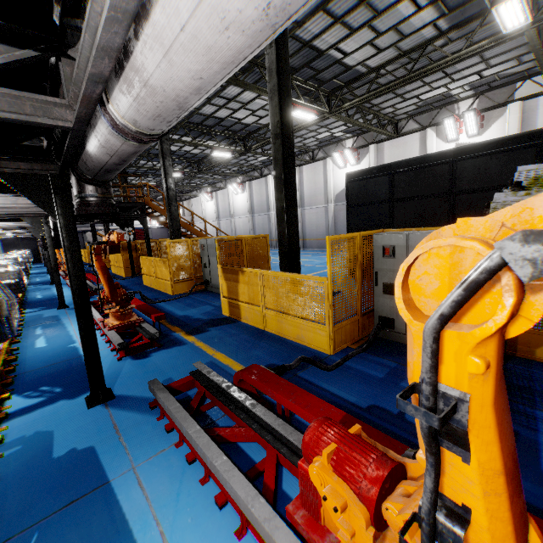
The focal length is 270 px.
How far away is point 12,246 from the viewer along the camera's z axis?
39.8 meters

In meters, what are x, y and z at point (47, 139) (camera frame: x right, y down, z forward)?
(-3.32, -1.96, 4.03)

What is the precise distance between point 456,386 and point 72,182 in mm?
4773

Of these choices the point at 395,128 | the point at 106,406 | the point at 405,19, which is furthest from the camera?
the point at 395,128

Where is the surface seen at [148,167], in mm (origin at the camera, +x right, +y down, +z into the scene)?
(-10330, -8697, 22719)

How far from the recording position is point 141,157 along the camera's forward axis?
23141mm

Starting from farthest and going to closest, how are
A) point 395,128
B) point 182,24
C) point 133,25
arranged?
1. point 395,128
2. point 133,25
3. point 182,24

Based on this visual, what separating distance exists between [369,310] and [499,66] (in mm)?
15230

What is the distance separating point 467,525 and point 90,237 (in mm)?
55153

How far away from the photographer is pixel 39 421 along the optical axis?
152 inches

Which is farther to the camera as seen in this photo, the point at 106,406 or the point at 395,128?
the point at 395,128

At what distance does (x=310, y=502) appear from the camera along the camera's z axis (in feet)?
6.40

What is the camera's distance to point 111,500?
2.62m

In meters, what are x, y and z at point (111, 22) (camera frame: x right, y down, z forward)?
(-0.69, -1.07, 1.17)

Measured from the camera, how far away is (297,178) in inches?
1033

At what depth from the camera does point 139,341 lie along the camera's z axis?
6.32m

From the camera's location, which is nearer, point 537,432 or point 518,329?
point 518,329

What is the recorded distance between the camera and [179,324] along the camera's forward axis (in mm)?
7539

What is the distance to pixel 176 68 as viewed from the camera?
51.1 inches

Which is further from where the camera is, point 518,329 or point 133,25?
point 133,25

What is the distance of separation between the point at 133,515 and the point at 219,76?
351 centimetres

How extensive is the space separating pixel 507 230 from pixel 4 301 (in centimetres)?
756

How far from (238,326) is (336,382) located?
338cm
